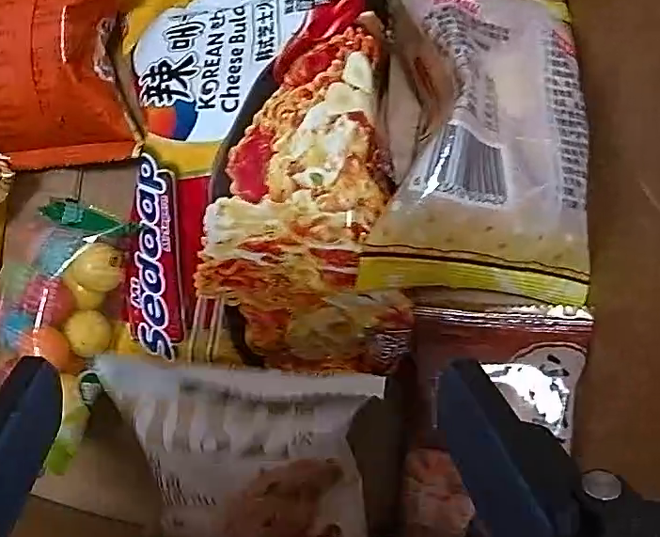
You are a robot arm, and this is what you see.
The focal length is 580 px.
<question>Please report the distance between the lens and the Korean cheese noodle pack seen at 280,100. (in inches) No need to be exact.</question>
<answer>7 inches</answer>
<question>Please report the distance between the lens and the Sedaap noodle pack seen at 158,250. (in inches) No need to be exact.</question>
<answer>7 inches</answer>
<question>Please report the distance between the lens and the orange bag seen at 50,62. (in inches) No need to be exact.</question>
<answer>7 inches</answer>
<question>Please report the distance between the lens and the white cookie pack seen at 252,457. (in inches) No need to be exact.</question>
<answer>6 inches</answer>
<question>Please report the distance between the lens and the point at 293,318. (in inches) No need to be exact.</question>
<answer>7 inches</answer>
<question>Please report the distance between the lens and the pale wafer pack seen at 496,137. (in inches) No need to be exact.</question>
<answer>6 inches</answer>
